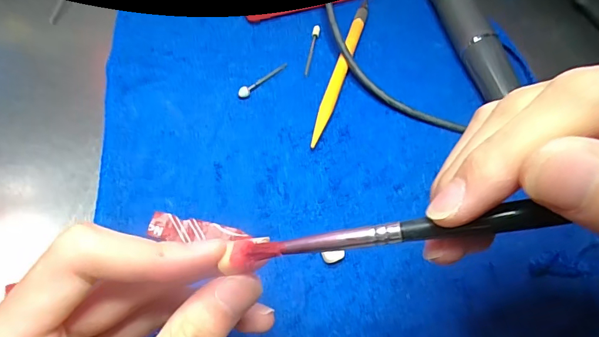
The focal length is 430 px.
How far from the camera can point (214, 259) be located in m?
0.148

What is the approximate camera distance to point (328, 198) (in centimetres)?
24.5

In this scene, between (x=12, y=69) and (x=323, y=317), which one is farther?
(x=12, y=69)

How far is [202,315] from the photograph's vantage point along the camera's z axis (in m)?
0.148

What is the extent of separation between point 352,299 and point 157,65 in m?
0.190

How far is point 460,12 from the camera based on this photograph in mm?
305

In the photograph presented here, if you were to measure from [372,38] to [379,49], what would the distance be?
10mm

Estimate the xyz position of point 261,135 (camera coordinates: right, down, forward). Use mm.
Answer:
(-23, -20, 263)

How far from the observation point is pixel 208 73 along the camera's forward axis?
28.5cm

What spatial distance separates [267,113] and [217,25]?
8.6 centimetres

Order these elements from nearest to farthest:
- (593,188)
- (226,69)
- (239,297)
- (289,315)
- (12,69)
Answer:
(593,188)
(239,297)
(289,315)
(226,69)
(12,69)

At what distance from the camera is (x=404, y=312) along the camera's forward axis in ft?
0.720

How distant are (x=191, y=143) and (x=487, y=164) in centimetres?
18.6

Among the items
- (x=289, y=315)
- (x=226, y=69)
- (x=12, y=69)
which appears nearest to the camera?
(x=289, y=315)

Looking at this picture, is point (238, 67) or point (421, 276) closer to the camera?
point (421, 276)

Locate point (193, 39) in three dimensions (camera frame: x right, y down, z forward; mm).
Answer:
(-73, -89, 299)

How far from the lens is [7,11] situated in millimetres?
403

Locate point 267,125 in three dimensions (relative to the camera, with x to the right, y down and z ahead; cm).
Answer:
(-2.0, -2.6, 26.7)

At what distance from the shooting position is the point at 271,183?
248mm

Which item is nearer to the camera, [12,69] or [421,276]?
[421,276]

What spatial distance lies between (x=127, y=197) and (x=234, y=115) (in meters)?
0.079

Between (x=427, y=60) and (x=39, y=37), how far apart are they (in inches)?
14.97

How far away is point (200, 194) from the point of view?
0.794 ft
